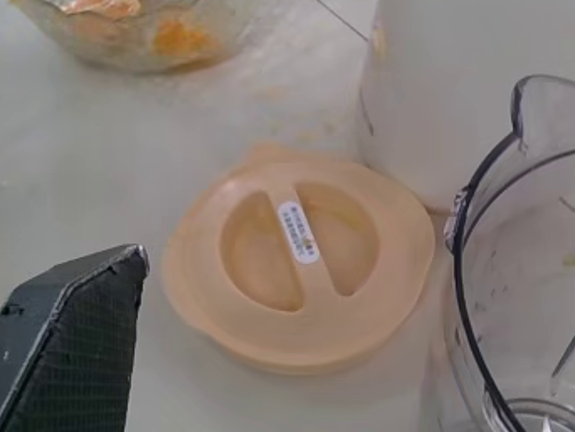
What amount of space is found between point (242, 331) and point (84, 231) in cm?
11.6

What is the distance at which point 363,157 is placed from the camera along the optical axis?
14.66 inches

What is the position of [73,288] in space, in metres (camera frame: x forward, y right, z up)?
(0.075, -0.024, -0.008)

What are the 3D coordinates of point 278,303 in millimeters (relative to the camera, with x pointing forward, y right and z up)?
(317, -4, -42)

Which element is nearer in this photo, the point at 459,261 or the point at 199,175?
the point at 459,261

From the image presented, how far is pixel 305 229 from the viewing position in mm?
326

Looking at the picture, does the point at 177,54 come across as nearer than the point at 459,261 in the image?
No

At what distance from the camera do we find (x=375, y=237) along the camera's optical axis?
330mm

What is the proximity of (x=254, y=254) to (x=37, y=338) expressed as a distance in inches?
10.51

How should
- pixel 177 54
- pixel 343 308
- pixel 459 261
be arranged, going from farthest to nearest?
pixel 177 54 > pixel 343 308 > pixel 459 261

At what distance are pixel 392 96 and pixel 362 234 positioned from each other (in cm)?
7.0

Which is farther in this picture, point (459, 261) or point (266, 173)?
point (266, 173)

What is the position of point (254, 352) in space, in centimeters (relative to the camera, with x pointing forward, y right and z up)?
(29.4, -1.4, -6.1)

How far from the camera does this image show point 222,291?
31.2cm

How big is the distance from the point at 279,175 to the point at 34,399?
29.1cm

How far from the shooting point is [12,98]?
0.423m

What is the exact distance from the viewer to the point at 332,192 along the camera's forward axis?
348 millimetres

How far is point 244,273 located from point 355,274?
0.054m

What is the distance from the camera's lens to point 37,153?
39.6 centimetres

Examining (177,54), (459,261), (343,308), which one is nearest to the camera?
(459,261)

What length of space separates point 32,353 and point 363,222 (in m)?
0.280

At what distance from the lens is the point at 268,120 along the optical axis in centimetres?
41.0

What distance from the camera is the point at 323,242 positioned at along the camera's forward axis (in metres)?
0.335
